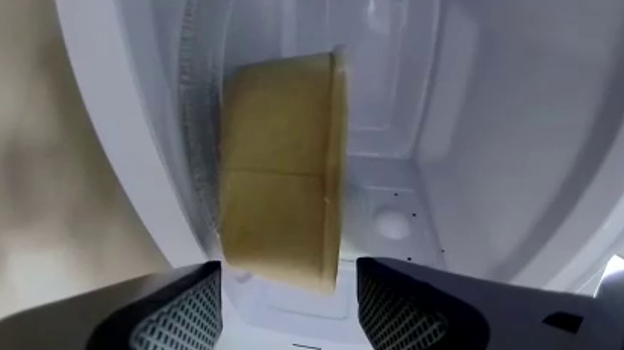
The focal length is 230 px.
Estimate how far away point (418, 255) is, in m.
0.197
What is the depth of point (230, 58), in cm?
10.2
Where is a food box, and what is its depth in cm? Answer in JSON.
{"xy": [279, 167], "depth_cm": 7.9}
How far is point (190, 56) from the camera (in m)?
0.076
